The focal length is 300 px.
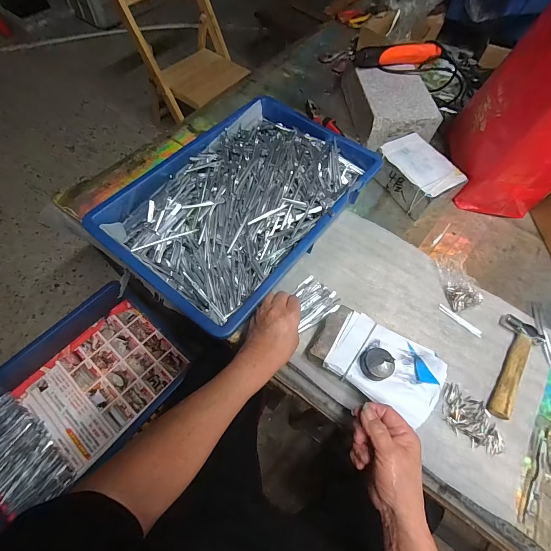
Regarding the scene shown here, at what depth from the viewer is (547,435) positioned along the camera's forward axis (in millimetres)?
406

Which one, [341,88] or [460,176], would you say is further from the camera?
[341,88]

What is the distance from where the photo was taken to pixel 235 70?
1142 millimetres

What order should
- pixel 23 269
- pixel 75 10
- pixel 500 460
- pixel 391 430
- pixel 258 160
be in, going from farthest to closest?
pixel 75 10 > pixel 23 269 > pixel 258 160 > pixel 500 460 > pixel 391 430

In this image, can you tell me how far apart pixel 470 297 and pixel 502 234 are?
0.569 ft

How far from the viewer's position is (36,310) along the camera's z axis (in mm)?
960

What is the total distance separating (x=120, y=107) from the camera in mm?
1334

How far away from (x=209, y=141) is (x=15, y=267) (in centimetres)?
89.7

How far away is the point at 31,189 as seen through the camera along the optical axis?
1.113 metres

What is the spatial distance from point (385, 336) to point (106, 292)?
601 mm

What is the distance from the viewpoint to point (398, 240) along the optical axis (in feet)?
1.765

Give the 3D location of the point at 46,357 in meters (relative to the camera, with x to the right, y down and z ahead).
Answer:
(-0.480, 0.172, 0.640)

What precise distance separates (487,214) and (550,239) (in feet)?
0.357

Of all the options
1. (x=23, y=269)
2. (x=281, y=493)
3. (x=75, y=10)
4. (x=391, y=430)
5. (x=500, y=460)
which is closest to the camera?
(x=391, y=430)

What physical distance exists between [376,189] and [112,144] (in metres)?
1.148

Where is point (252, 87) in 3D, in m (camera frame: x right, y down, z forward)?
(-0.053, -0.446, 0.720)

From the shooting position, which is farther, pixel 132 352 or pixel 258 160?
pixel 132 352

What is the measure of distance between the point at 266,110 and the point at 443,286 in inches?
18.25

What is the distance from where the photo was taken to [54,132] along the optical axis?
1.214 m

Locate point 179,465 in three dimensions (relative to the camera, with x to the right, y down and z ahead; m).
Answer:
(-0.092, 0.183, 0.294)

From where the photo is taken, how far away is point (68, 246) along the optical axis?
106.0cm

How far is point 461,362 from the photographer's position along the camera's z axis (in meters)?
0.450

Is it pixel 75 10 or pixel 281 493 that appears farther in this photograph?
pixel 75 10
